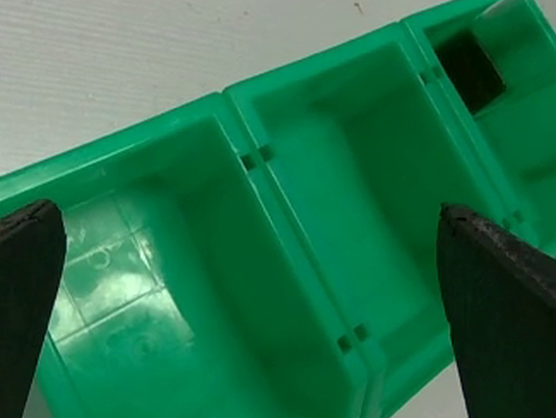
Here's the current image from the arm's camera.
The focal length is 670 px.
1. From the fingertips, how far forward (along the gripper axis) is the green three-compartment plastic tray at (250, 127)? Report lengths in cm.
11.4 centimetres
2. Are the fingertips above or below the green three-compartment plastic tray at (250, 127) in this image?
below
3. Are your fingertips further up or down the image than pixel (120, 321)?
up
